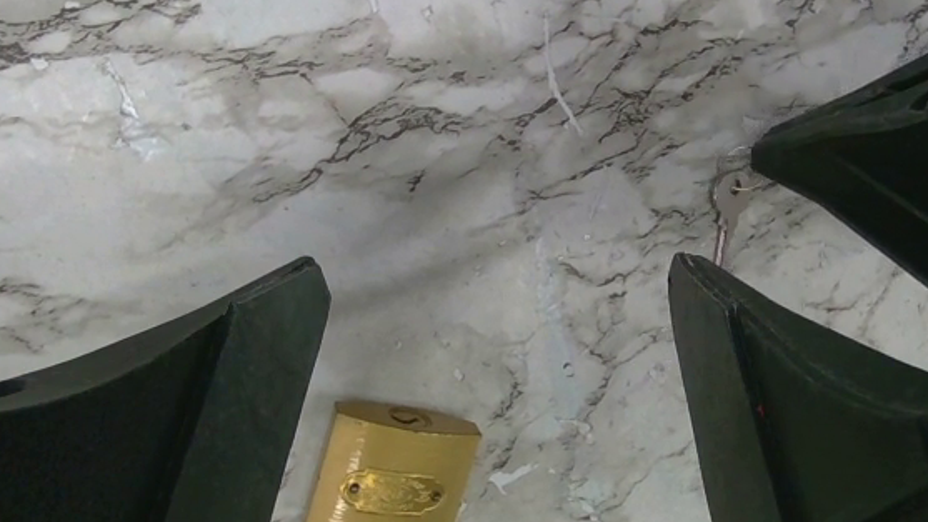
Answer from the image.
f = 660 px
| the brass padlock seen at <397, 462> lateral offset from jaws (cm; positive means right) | -3.3 |
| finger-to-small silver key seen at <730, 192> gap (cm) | 13.3 |
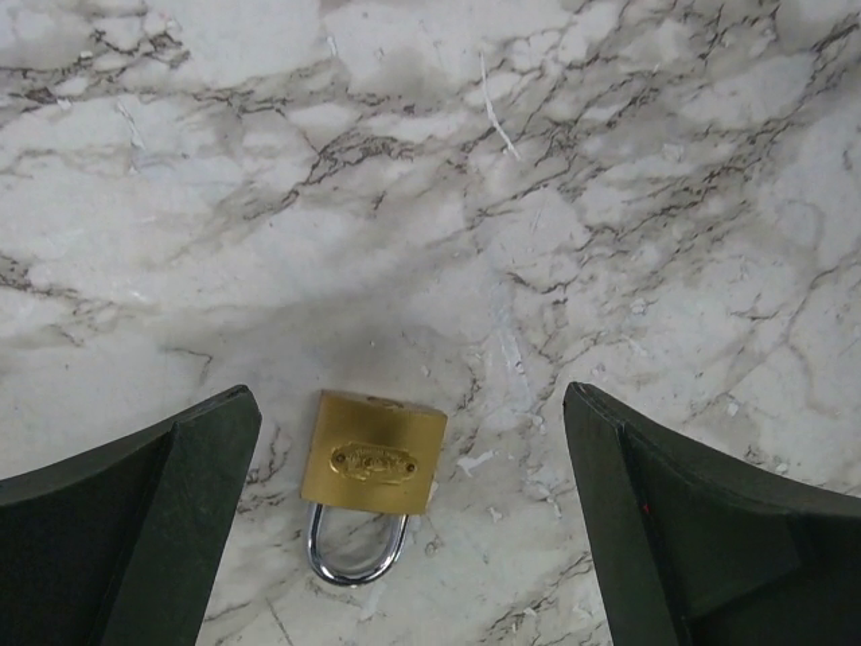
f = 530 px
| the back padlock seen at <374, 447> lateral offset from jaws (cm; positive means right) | -1.5 |
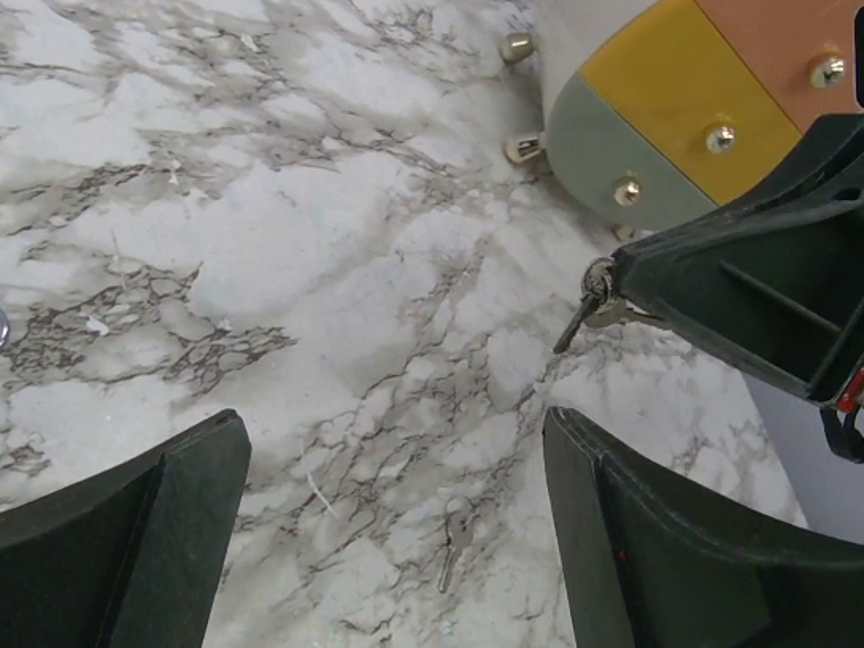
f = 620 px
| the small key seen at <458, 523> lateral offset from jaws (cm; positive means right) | 2.7 |
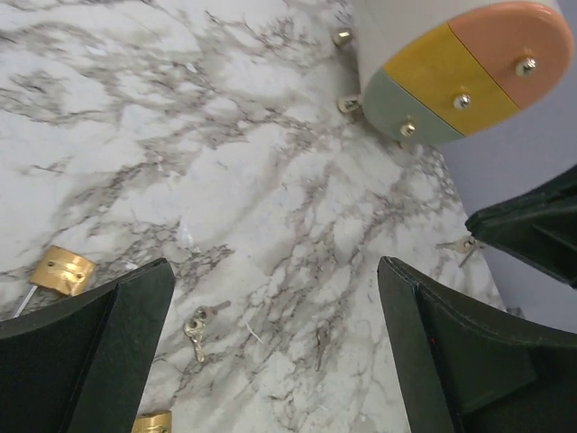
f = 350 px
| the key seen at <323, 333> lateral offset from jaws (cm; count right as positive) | 4.1 |
